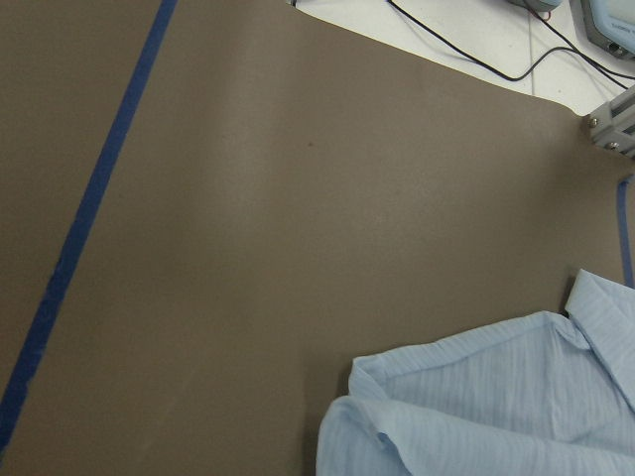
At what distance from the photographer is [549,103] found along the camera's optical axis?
0.415 metres

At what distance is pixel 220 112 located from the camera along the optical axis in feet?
1.017

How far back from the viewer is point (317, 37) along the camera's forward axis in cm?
36.1

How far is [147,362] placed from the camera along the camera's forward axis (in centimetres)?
24.3

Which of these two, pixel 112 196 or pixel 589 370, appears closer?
pixel 112 196

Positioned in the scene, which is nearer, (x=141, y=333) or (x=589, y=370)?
(x=141, y=333)

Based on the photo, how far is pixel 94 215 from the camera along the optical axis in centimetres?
26.1

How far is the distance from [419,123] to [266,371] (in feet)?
0.729

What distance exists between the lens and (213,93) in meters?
0.314

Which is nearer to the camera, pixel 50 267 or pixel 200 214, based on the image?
pixel 50 267

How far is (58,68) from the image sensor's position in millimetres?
285

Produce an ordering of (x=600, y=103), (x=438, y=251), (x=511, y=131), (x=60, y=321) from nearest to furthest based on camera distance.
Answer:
(x=60, y=321) < (x=438, y=251) < (x=511, y=131) < (x=600, y=103)

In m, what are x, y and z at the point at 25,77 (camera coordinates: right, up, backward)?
(-0.177, 0.098, -0.277)

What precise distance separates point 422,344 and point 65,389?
20.2cm

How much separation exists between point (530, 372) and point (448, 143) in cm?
17.8

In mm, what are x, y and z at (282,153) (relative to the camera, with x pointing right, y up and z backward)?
(-24, 60, -314)

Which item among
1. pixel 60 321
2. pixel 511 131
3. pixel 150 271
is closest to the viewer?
pixel 60 321

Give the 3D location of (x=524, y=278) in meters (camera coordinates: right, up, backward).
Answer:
(0.151, -0.027, -0.339)

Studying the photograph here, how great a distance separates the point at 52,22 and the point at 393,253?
26.8 cm

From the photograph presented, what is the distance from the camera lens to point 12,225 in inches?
9.69

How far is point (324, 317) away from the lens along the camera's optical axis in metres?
0.282

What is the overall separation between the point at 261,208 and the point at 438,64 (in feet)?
0.696

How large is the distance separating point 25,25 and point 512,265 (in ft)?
1.199
